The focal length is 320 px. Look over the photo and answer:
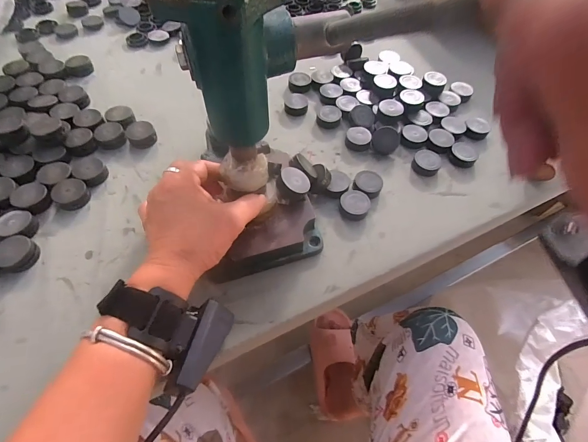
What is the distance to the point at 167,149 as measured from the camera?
0.402 metres

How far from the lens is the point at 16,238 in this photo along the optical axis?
31.3 centimetres

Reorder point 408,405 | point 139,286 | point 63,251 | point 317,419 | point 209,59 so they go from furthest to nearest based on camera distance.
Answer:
1. point 317,419
2. point 408,405
3. point 63,251
4. point 139,286
5. point 209,59

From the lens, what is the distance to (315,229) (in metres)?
0.335

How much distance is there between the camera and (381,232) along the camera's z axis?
0.350m

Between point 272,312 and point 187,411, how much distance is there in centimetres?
16.6

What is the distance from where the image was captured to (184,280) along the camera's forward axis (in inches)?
9.14

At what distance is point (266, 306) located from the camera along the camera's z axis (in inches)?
11.84

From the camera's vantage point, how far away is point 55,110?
408 millimetres

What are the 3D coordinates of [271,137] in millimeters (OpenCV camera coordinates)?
(-29, -110, 422)

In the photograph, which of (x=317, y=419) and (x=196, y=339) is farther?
(x=317, y=419)

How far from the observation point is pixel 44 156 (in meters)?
0.367

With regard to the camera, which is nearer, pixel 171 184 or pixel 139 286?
pixel 139 286

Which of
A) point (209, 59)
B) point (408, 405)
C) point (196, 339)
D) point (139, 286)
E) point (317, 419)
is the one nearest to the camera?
point (209, 59)

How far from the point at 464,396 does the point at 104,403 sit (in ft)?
1.131

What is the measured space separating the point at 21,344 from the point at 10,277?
0.068 metres

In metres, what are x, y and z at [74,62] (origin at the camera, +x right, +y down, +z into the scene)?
(-0.317, -0.229, 0.465)

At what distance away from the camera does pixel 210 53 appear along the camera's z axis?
0.617ft

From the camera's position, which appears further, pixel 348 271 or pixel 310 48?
pixel 348 271

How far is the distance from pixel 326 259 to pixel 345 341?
1.465 feet

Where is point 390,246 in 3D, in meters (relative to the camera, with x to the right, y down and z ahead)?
(0.101, 0.027, 0.337)

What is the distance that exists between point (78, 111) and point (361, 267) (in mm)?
403

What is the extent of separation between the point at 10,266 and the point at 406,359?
42.9cm
